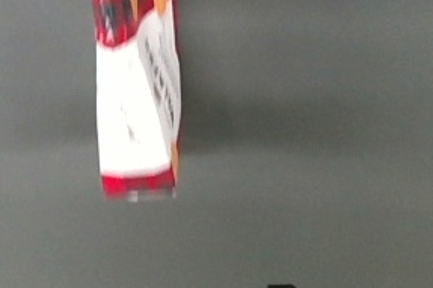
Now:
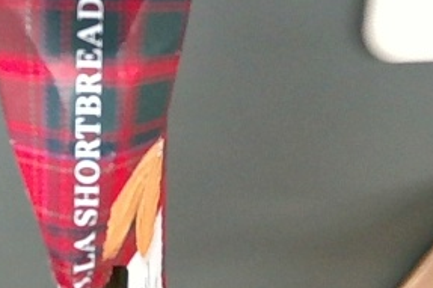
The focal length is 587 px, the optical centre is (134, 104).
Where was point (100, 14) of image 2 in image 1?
moved
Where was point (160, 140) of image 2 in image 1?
moved
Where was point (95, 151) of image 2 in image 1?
moved
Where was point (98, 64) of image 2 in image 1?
moved
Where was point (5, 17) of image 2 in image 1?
moved
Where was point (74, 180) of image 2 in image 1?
moved
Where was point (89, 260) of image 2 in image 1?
moved
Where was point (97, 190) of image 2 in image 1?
moved
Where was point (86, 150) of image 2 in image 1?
moved
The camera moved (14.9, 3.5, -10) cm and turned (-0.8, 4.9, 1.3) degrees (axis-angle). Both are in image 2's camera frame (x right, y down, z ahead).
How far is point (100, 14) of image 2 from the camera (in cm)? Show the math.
Match in image 1: it moved, so can't triangulate
Depth by eye ≈ 10.4 cm
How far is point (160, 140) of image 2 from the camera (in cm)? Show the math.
Match in image 1: it moved, so can't triangulate
Depth by eye ≈ 12.0 cm
